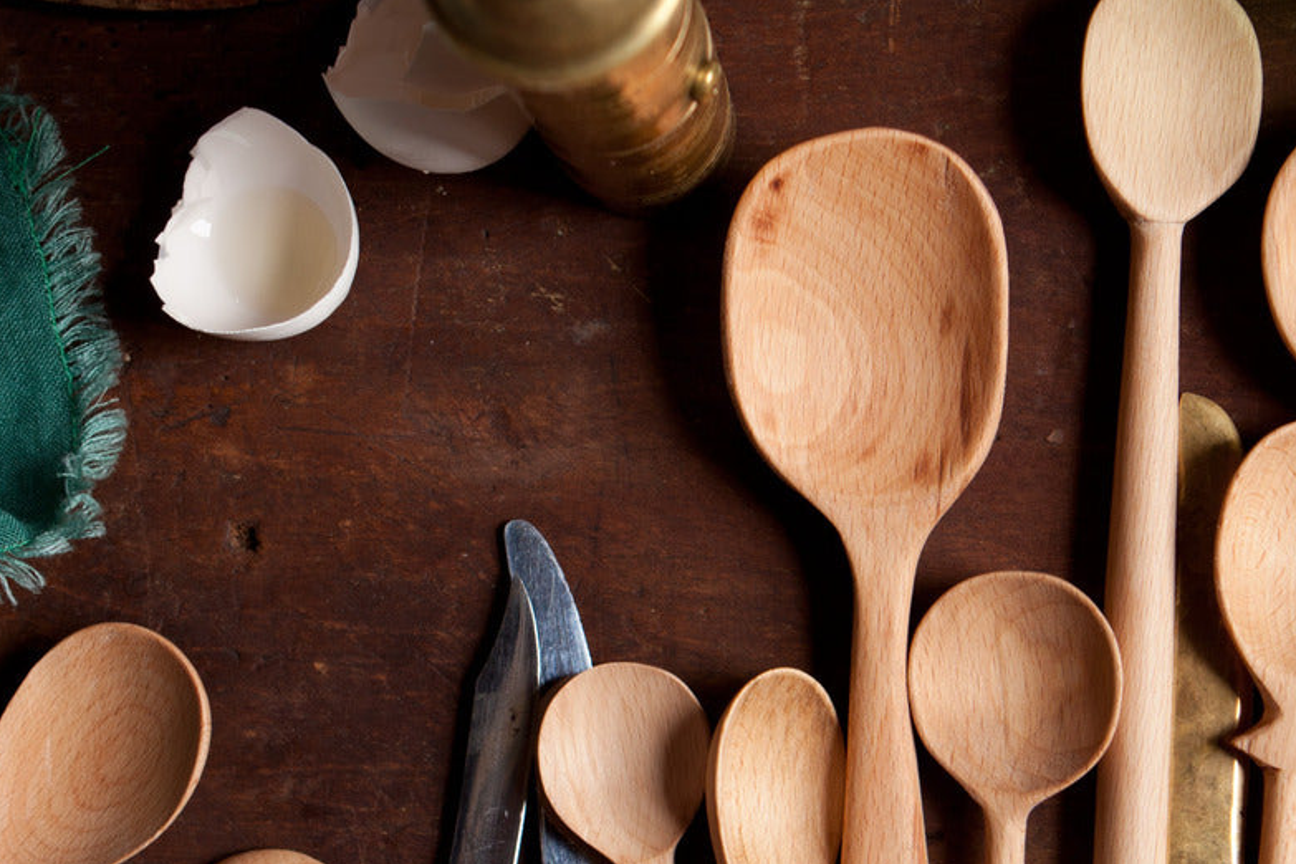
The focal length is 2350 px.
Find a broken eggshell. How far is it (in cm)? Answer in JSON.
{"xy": [257, 234], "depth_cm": 47.3}
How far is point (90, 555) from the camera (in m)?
0.478
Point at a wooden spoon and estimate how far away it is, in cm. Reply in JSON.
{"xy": [884, 469], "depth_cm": 45.6}
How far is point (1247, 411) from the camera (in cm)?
46.4
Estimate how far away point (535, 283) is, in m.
0.474
